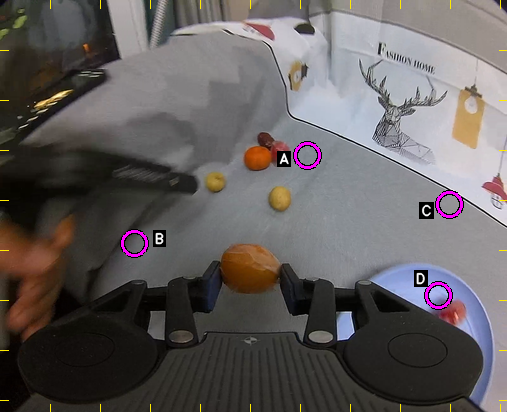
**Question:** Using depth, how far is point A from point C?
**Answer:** Around 23.6 cm.

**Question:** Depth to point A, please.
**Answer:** Around 34.3 cm.

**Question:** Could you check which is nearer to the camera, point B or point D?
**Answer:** Point D.

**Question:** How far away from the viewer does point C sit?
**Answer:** Around 26.2 cm.

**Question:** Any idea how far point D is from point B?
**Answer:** Around 34.0 cm.

